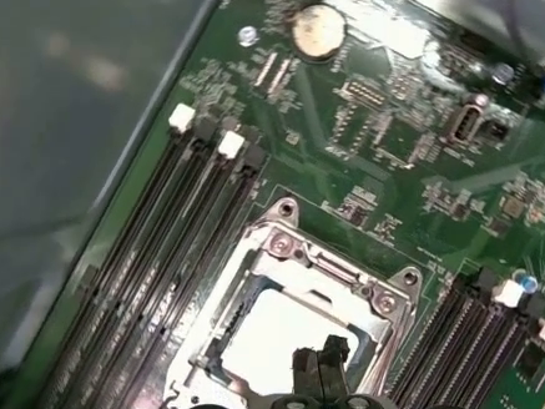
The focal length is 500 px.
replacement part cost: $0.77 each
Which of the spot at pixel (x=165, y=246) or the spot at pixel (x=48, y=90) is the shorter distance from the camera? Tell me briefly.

the spot at pixel (x=48, y=90)

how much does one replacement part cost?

$0.77

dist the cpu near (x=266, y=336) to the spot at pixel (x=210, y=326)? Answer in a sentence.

That's roughly 0.024 meters.

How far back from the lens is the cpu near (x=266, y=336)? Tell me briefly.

Maybe 0.193 meters.

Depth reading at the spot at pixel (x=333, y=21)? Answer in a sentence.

I'd estimate 0.185 meters.

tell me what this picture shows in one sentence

it's a close-up from above of a green computer motherboard, with a dark gripper reaching in from the bottom edge.

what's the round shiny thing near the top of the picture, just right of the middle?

it looks like a coin cell battery.

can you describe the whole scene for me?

a green motherboard sits at an angle, with a bright processor in a metal socket frame near the bottom middle and long dark memory slots on both sides of it. a plain grey surface fills the upper left, and the tips of a dark gripper poke in at the bottom.

